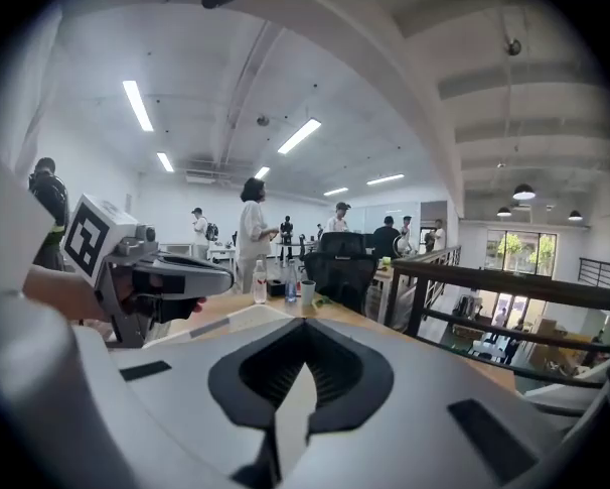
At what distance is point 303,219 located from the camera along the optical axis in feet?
20.089

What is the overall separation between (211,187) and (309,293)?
5455mm

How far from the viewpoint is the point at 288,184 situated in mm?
5603

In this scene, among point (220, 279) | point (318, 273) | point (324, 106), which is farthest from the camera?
point (324, 106)

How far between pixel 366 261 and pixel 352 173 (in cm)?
541.0

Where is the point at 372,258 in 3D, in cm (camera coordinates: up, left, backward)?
(-9.5, -45.8, -97.5)

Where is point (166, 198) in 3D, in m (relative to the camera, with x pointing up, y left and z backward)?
(1.522, 4.559, -3.878)

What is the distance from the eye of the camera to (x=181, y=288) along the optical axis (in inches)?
4.83

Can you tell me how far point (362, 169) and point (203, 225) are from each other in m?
5.218

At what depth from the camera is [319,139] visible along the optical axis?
346.2cm

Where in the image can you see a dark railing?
(482, 281)

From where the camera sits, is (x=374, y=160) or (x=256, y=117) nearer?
(x=256, y=117)

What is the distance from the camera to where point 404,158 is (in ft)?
12.422

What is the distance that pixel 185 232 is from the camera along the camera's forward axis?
430.5 cm

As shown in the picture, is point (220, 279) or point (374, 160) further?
point (374, 160)

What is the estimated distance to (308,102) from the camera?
223.1cm

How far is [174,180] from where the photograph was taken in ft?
12.895

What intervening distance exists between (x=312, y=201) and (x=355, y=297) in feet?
18.494
